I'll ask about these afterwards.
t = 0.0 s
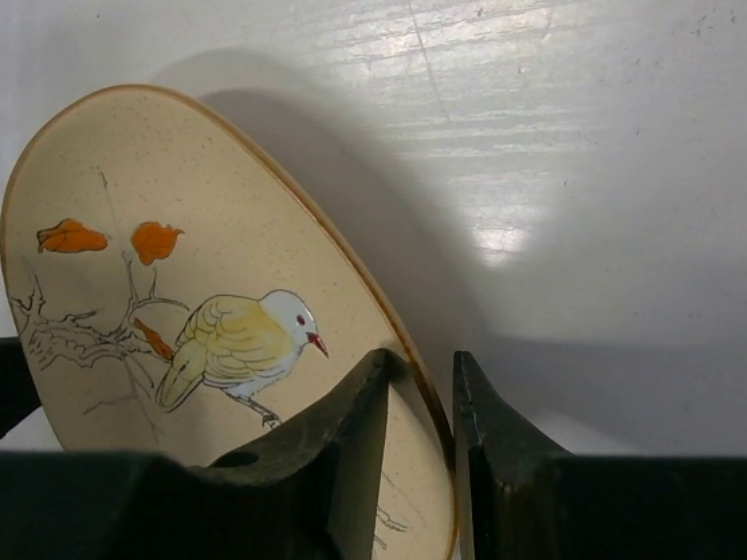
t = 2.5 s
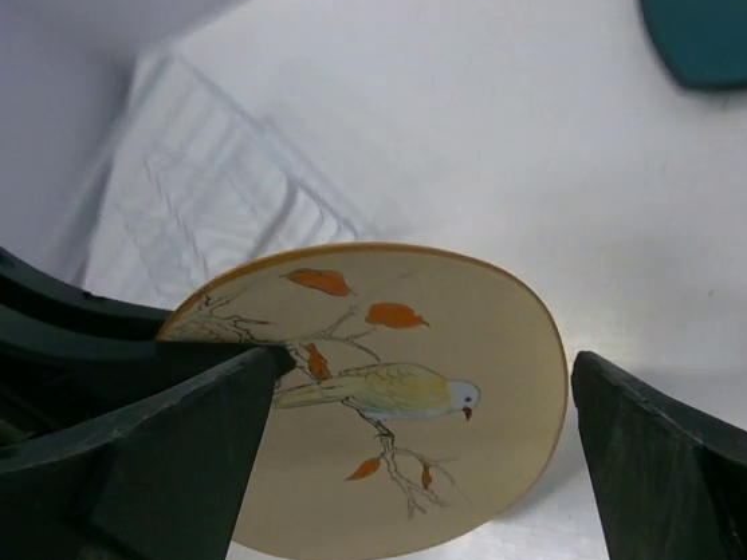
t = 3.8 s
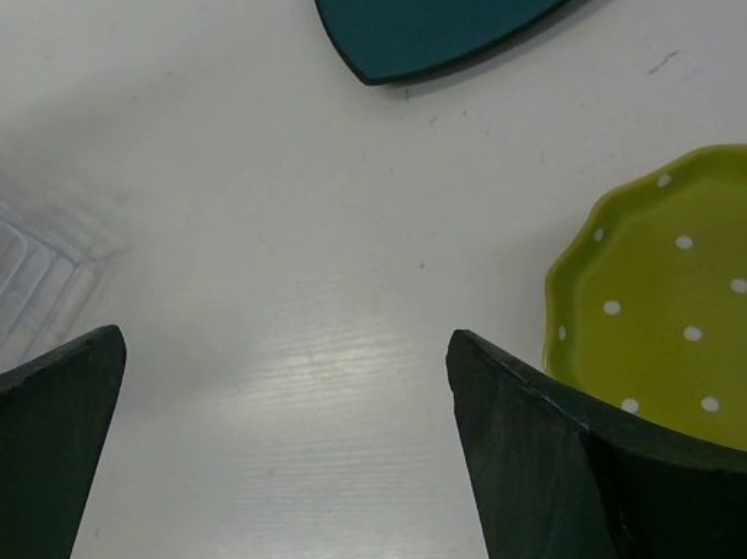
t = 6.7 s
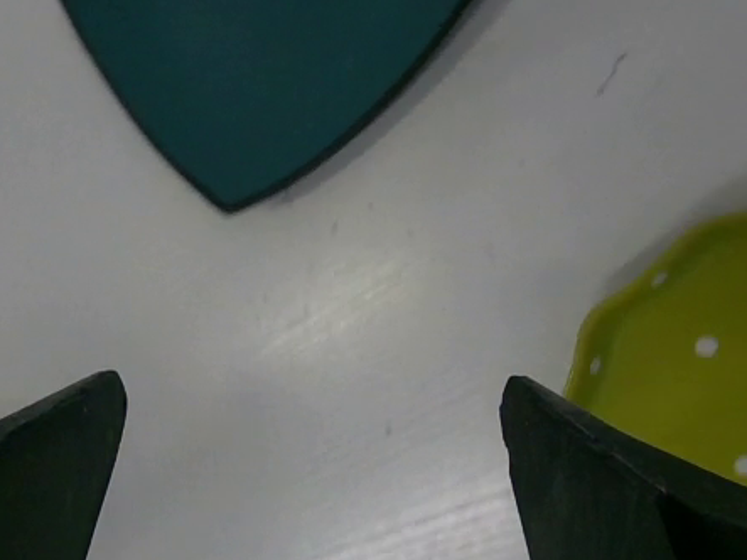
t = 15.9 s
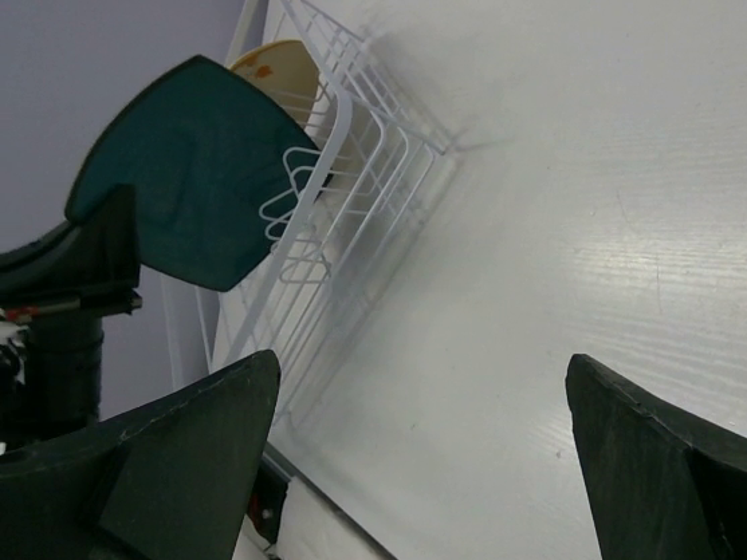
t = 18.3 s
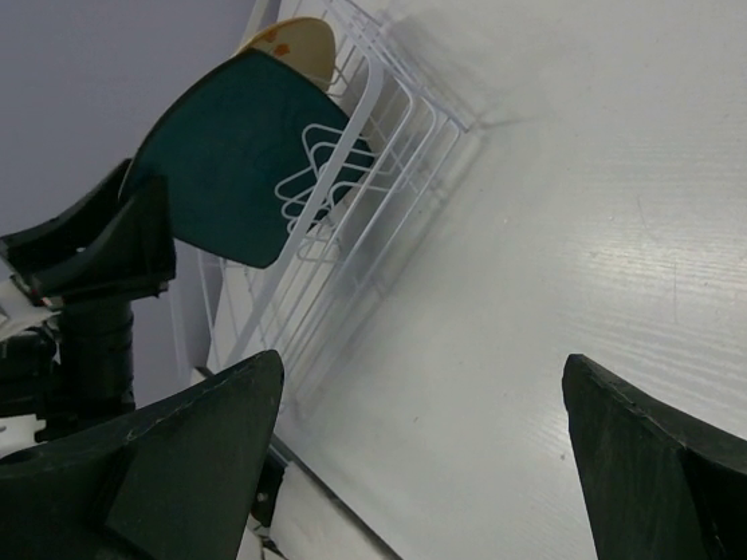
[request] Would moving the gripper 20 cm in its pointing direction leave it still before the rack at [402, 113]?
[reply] yep
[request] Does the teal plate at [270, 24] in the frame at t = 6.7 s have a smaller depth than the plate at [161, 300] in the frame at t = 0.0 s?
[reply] nope
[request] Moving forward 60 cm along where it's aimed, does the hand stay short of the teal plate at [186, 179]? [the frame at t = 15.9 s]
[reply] nope
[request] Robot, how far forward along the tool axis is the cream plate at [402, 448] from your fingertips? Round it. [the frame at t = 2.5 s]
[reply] 3 cm
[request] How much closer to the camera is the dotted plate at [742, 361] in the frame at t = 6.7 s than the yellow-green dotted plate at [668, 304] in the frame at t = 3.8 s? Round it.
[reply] 4 cm
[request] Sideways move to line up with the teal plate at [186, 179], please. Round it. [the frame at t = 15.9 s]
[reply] 21 cm to the left
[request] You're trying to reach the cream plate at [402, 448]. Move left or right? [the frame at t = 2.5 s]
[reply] left
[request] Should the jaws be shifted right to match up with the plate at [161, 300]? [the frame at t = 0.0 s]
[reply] nope
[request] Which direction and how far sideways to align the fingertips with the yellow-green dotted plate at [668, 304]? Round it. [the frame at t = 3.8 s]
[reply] 19 cm to the right
